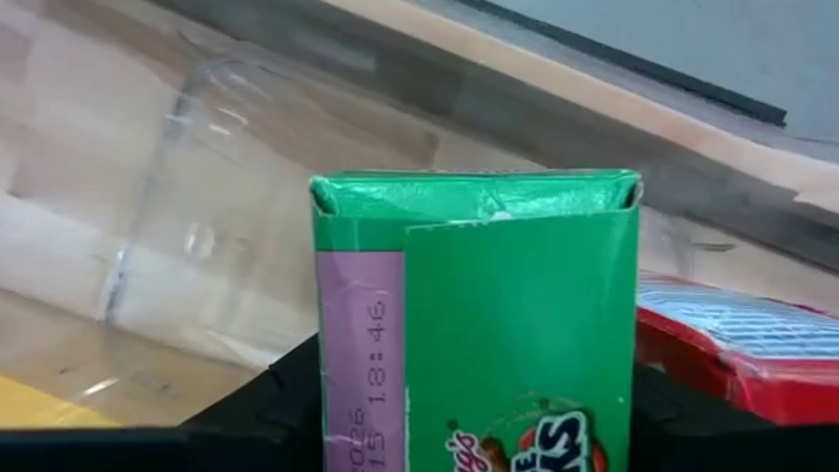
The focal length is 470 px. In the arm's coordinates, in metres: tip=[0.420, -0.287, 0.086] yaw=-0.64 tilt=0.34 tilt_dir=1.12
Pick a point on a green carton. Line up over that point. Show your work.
Green carton: pixel (475, 343)
Spot straight below the gripper: (451, 337)
Error right in the image ≈ 0.001 m
Error up in the image ≈ 0.008 m
Image right, in the arm's axes = (cos(yaw), sin(yaw)) = (cos(-0.64), sin(-0.64)) = (0.802, -0.597)
Image up, in the arm's axes = (-sin(yaw), cos(yaw)) = (0.597, 0.802)
Move = error right * image right + error up * image up = 0.001 * (0.802, -0.597) + 0.008 * (0.597, 0.802) = (0.006, 0.006) m
Target = tip + move = (0.420, -0.287) + (0.006, 0.006) = (0.426, -0.281) m
Length of the move = sqrt(0.006^2 + 0.006^2) = 0.008 m
Lined up before moving (within 0.02 m)? 0.008 < 0.02, so yes
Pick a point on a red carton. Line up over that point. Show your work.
Red carton: pixel (753, 351)
Spot straight below the gripper: (451, 337)
Error right in the image ≈ 0.051 m
Error up in the image ≈ 0.003 m
Image right, in the arm's axes = (cos(yaw), sin(yaw)) = (cos(-0.64), sin(-0.64)) = (0.802, -0.597)
Image up, in the arm's axes = (-sin(yaw), cos(yaw)) = (0.597, 0.802)
Move = error right * image right + error up * image up = 0.051 * (0.802, -0.597) + 0.003 * (0.597, 0.802) = (0.043, -0.028) m
Target = tip + move = (0.420, -0.287) + (0.043, -0.028) = (0.463, -0.315) m
Length of the move = sqrt(0.043^2 + (-0.028)^2) = 0.051 m
Lined up before moving (within 0.02 m)? 0.051 >= 0.02, so no
